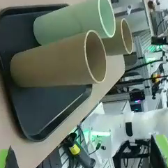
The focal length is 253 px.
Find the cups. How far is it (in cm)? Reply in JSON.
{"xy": [72, 24], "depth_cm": 47.3}
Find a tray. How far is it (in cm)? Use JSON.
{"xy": [40, 111], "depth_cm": 48.4}
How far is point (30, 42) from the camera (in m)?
0.50
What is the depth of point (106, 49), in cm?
59.1
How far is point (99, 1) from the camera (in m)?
0.45
